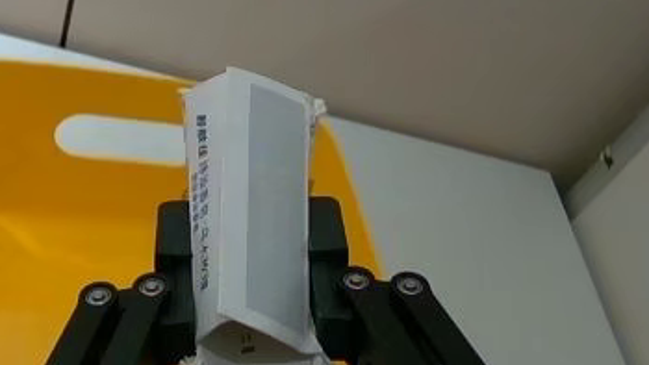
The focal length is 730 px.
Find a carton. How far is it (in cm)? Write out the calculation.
Pixel: (254, 201)
Edge pixels: (190, 221), (308, 221)
Apparent span = 308 - 190 = 118 px
Actual span: about 2.6 cm
Depth = focal length * actual span / apparent span = 730 * 2.6 / 118 = 16.1 cm
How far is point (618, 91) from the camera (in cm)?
55.2
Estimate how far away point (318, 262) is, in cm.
15.9
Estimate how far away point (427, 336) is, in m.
0.141
